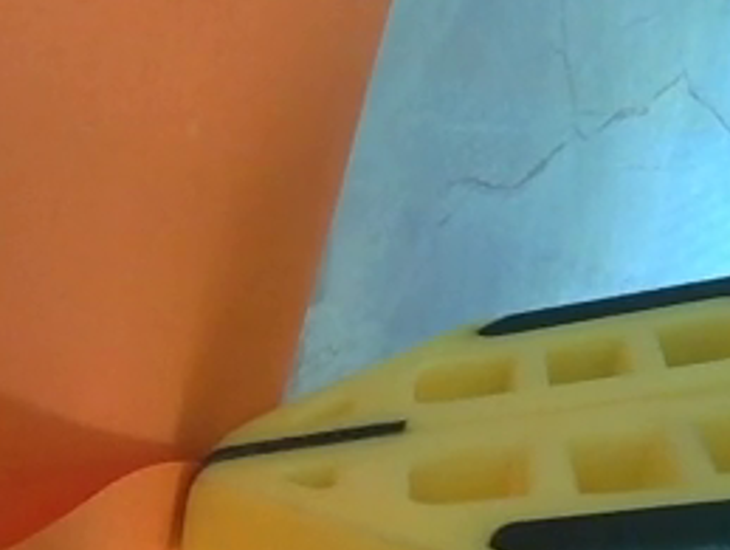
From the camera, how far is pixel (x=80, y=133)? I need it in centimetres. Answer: 9.1 cm
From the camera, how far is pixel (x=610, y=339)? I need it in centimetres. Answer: 12.2 cm
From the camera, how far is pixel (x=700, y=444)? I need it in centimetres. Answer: 9.9 cm
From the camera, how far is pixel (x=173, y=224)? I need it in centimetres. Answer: 10.3 cm
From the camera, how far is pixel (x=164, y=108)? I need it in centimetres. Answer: 9.8 cm
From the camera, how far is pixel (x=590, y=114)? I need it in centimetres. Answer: 17.2 cm
